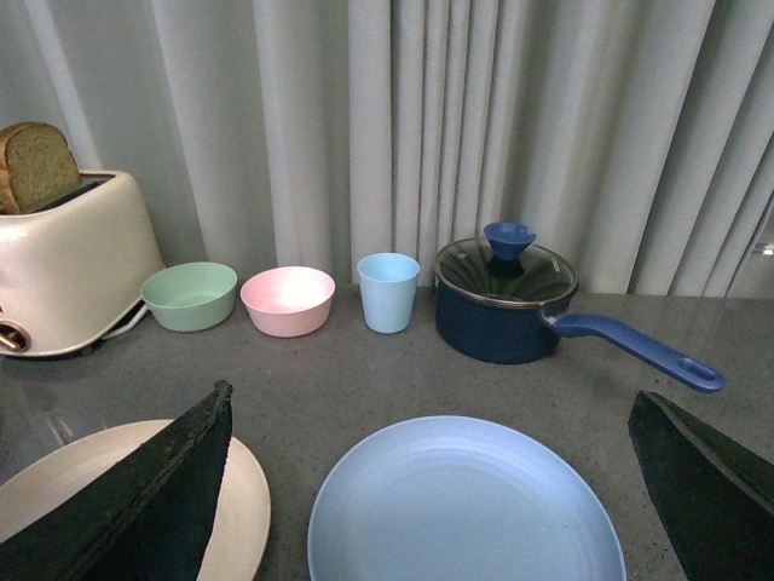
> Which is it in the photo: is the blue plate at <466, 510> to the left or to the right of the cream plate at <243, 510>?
right
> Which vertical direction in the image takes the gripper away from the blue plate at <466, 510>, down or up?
up
